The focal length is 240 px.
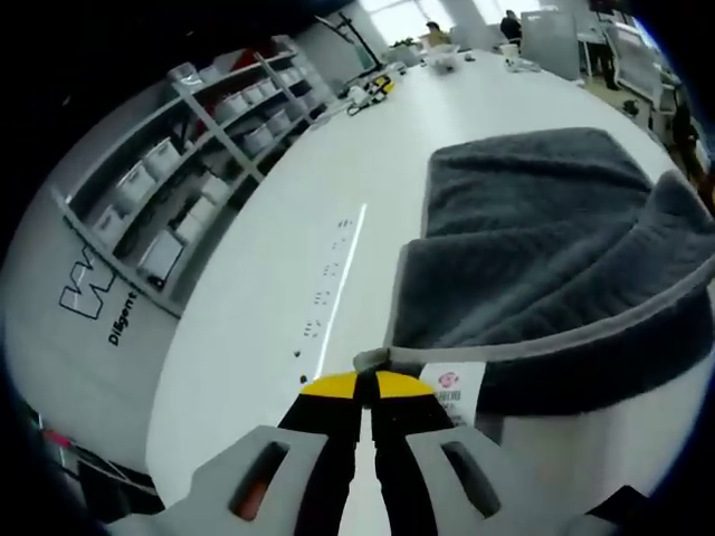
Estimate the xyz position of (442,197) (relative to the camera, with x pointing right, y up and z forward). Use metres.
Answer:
(0.099, 0.085, 0.270)

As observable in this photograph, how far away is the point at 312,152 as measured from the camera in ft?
2.51

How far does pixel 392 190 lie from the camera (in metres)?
0.35

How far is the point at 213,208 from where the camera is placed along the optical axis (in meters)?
1.92

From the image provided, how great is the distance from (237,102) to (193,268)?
1879 millimetres

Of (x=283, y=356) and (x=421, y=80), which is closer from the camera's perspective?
(x=283, y=356)

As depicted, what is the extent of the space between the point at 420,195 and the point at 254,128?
360.2cm

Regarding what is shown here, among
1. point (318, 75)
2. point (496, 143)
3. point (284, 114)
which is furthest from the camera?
point (318, 75)

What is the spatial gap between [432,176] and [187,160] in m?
2.81

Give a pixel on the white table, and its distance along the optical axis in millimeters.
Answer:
(279, 268), 391 millimeters

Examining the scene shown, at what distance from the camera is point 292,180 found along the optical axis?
26.52 inches

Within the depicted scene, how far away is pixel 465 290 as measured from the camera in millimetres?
164

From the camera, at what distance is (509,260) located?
0.534 ft

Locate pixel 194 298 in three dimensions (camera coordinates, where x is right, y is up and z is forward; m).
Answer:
(-0.499, -0.094, 0.583)

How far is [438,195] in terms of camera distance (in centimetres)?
27.5

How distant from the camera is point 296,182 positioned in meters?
0.63

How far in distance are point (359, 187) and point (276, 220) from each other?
0.23 m

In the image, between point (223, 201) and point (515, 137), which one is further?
point (223, 201)

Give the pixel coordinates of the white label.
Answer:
(451, 388)
